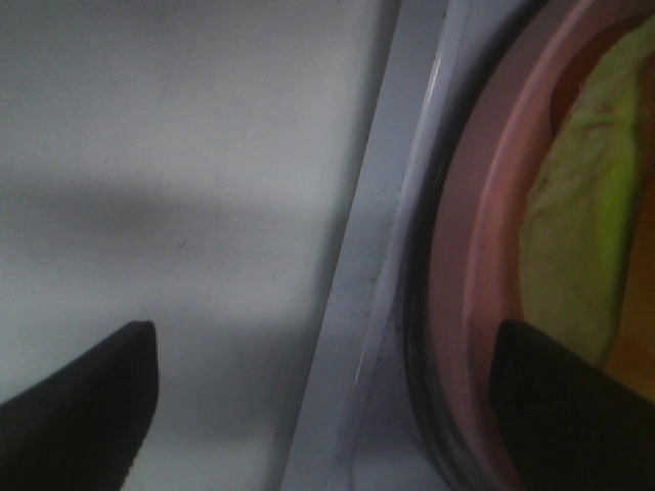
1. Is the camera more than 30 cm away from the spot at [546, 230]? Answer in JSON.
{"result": false}
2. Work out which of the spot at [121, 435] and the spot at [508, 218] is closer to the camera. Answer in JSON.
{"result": "spot at [121, 435]"}
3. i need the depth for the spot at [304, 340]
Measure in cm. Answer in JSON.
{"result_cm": 21.6}
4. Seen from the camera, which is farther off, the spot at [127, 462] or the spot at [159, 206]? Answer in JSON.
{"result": "spot at [159, 206]"}
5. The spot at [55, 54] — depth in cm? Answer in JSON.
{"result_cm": 15.6}
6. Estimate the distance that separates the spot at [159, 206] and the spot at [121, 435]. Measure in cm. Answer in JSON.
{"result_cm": 9.4}
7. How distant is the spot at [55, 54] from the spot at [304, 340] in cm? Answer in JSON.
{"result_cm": 13.7}
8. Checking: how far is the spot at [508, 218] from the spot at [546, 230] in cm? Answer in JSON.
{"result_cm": 1.2}
